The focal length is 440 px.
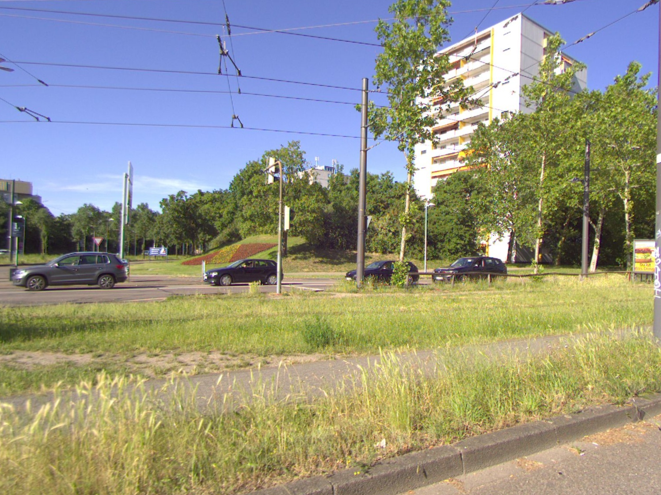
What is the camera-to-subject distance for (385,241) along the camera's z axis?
160 feet

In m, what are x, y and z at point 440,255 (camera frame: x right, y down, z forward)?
(12.69, 0.91, 49.64)

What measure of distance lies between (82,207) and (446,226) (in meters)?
47.9

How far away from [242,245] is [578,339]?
46808 mm

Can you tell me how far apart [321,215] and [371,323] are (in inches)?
1531

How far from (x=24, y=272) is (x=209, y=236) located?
47.9 metres

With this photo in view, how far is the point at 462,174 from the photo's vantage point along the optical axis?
175 ft

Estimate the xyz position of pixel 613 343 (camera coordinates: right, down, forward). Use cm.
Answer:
(349, 114, 525)

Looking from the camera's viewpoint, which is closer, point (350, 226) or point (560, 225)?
point (350, 226)

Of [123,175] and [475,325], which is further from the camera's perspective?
[123,175]

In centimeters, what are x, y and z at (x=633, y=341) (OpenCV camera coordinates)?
(376, 112, 525)

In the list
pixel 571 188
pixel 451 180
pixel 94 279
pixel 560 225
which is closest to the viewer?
pixel 94 279

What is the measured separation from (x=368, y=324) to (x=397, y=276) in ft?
36.3

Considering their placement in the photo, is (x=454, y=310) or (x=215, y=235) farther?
(x=215, y=235)

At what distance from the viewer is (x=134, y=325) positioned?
7457mm

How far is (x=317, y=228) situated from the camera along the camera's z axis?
4252 cm

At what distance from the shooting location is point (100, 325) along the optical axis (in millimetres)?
7694

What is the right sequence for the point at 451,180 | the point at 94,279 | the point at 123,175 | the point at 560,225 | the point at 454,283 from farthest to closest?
the point at 560,225, the point at 451,180, the point at 123,175, the point at 94,279, the point at 454,283

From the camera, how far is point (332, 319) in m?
6.93

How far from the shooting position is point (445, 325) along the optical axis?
25.0ft

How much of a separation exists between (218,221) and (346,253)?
2846 cm

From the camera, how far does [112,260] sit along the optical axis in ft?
66.4

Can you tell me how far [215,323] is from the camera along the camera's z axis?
25.5 ft
